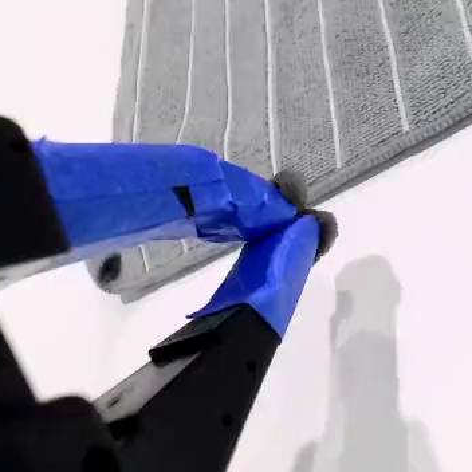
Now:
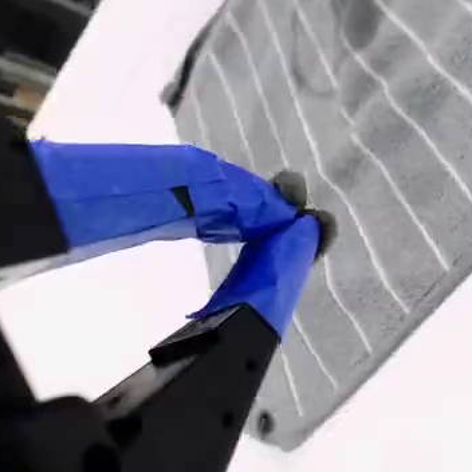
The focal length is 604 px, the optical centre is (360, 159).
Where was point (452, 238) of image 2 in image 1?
[357, 132]
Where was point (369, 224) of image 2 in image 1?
[281, 88]
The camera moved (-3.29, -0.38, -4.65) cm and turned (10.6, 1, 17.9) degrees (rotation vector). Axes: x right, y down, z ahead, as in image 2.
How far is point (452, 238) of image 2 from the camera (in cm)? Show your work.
Same point in image 1: (357, 132)
Lens distortion: small
Without the rotation = (357, 132) rotated by (-10.6, -1, -17.9) degrees = (356, 246)
Shift in x = 356 − 452 = -96 px
Pixels from centre = 356 − 360 = -4 px
Depth = (focal length × move right − pixels from centre × move ahead) / shift = (604 × (-3.29) − (-4) × (-4.65)) / (-96) = (-1987.16 − 18.6) / (-96) = -2005.76 / (-96) = 20.9 cm
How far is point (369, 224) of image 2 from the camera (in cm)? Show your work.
Same point in image 1: (281, 88)
Lens distortion: small
Without the rotation = (281, 88) rotated by (-10.6, -1, -17.9) degrees = (270, 228)
Shift in x = 270 − 369 = -99 px
Pixels from centre = 270 − 360 = -90 px
Depth = (focal length × move right − pixels from centre × move ahead) / shift = (604 × (-3.29) − (-90) × (-4.65)) / (-99) = (-1987.16 − 418.5) / (-99) = -2405.66 / (-99) = 24.3 cm
